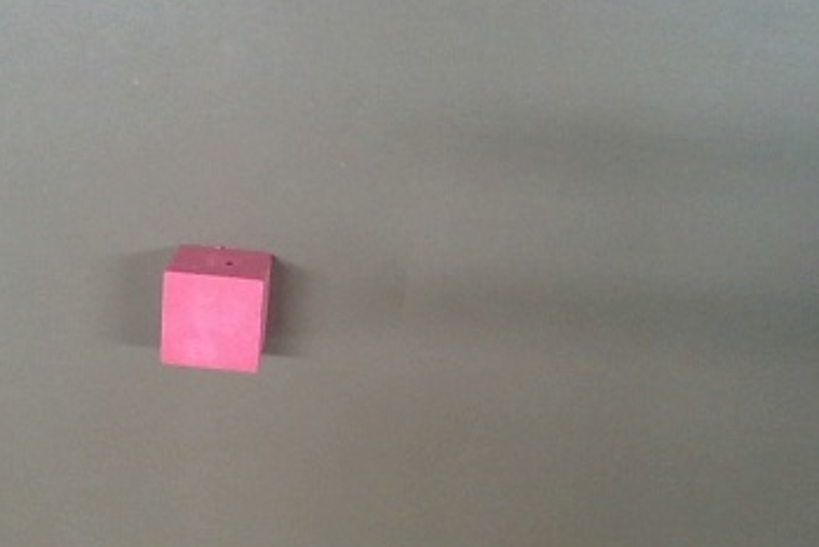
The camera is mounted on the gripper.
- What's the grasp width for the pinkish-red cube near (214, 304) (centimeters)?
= 6.1
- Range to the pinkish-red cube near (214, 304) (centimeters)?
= 53.9
